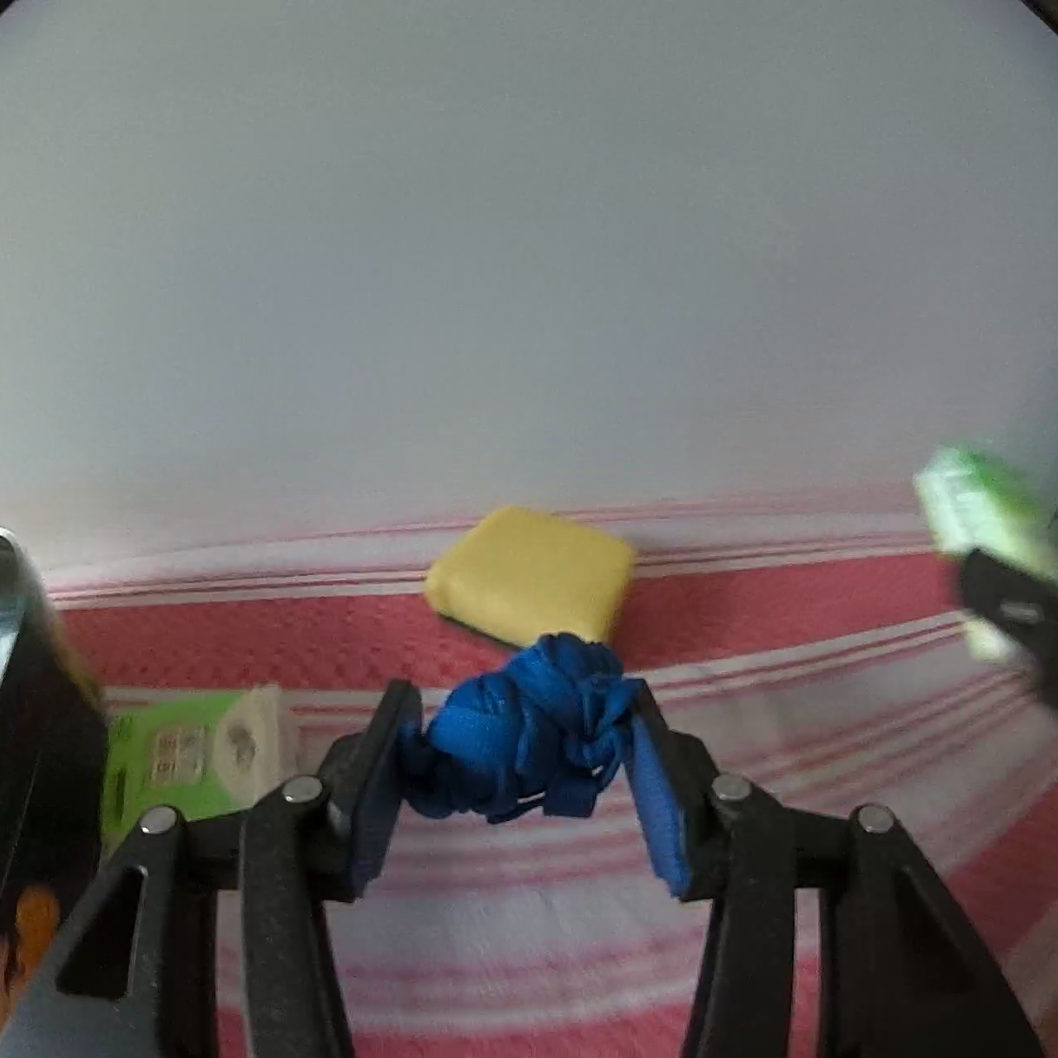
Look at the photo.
If the robot picked up the red-and-white striped cover located at (819, 792), would it need to carry it left or right to reach the yellow sponge?
a. right
b. left
b
Is the crumpled blue cloth located at (522, 734) to the right of the red-and-white striped cover located at (819, 792) or to the left of it, in the image?
a. right
b. left
b
Is the yellow sponge too wide relative to a 10 cm gripper opening?
a. Yes
b. No
b
Judging by depth from the camera, is the crumpled blue cloth located at (522, 734) closer or farther than the yellow sponge?
a. farther
b. closer
b
